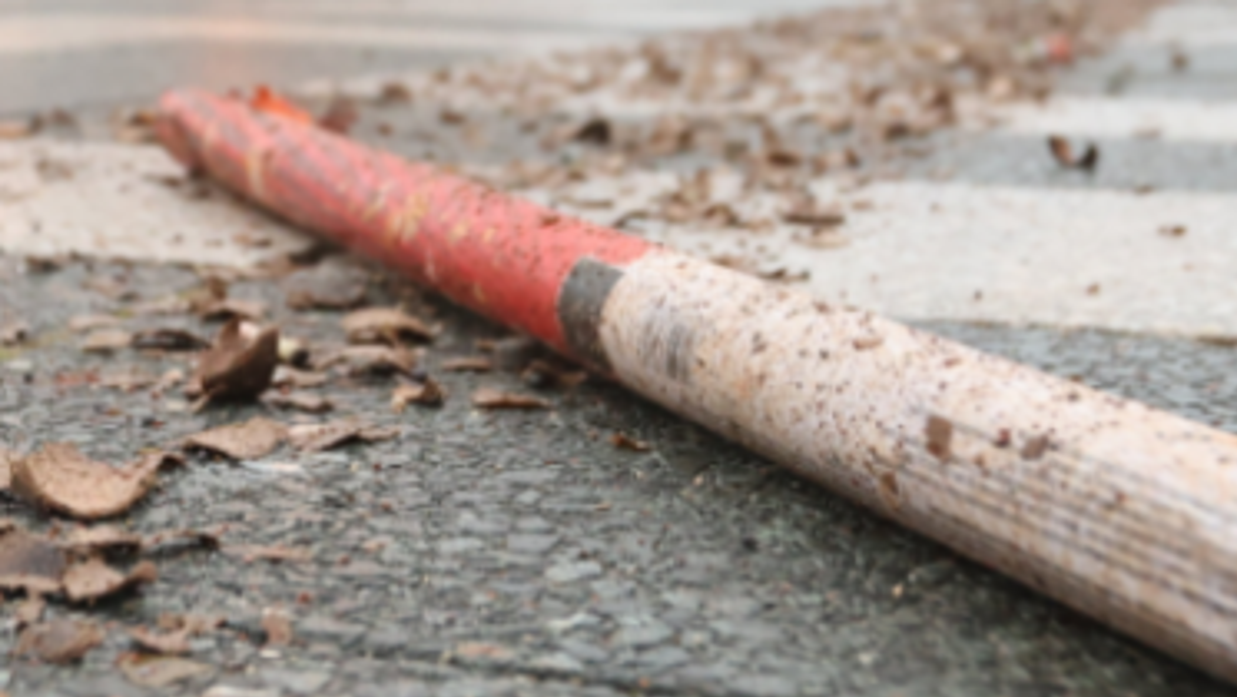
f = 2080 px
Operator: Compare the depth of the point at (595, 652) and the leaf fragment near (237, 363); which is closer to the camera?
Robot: The point at (595, 652)
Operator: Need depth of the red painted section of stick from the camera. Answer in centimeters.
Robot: 66.4cm
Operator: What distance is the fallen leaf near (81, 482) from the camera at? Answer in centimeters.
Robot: 50.1cm
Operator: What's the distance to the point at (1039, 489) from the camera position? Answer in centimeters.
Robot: 45.0cm
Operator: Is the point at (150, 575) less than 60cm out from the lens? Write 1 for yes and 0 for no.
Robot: 1
